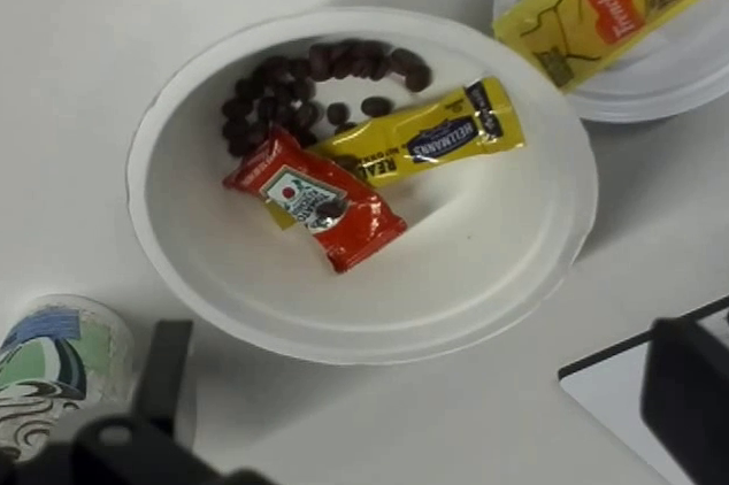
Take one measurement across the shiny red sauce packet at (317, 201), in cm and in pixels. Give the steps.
Actual span ~ 6.4 cm
Edge pixels: (255, 152), (380, 250)
Span in pixels = sqrt((380 - 255)**2 + (250 - 152)**2) = 159 px
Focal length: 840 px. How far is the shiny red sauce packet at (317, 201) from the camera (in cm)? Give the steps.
Distance = focal length * actual span / span in pixels = 840 * 6.4 / 159 = 33.8 cm
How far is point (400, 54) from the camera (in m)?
0.29
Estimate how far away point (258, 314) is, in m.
0.33
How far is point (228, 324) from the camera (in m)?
0.33
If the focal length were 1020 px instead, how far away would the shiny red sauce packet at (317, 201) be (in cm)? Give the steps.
Distance = focal length * actual span / span in pixels = 1020 * 6.4 / 159 = 41.1 cm
